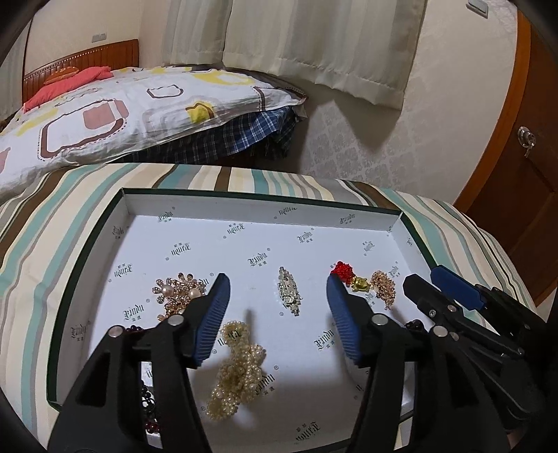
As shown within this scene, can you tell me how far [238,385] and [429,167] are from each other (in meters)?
0.82

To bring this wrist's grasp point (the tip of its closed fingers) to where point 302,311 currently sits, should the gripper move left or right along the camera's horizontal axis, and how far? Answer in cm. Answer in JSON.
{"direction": "right", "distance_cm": 2.0}

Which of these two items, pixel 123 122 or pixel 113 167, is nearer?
pixel 113 167

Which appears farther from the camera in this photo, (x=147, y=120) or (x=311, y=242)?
(x=147, y=120)

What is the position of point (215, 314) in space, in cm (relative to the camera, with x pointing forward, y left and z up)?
(8.8, 2.9, -4.0)

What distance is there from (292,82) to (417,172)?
0.62 meters

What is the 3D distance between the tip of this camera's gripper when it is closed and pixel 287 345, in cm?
5.5

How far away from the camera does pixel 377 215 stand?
0.24m

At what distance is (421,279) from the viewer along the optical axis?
12.4 cm

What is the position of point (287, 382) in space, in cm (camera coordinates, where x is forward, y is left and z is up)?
(11.9, -0.6, -10.8)

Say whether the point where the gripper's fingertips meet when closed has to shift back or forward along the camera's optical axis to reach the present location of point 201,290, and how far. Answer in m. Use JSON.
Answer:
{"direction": "forward", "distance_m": 0.024}

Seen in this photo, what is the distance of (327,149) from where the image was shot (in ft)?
2.78

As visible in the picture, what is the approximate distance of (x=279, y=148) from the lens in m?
0.91

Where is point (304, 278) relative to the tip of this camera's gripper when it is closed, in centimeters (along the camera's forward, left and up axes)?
(5.8, -2.4, -1.3)

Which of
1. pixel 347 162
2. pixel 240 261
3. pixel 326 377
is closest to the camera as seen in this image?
pixel 326 377

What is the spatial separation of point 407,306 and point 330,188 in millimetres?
201

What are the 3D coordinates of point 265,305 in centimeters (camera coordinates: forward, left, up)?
(16.2, 1.1, -6.4)

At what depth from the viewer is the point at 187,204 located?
20.1cm

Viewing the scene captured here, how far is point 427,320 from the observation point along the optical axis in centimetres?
17.0

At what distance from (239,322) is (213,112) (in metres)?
0.57

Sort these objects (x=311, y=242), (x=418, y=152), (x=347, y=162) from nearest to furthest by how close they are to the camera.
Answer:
(x=311, y=242) < (x=418, y=152) < (x=347, y=162)

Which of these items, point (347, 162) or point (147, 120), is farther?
point (347, 162)

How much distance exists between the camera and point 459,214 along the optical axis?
0.40m

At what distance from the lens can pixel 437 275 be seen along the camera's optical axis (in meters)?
0.14

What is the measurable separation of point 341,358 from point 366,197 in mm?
240

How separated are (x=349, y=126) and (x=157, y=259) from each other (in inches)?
31.45

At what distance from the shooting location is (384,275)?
0.675 feet
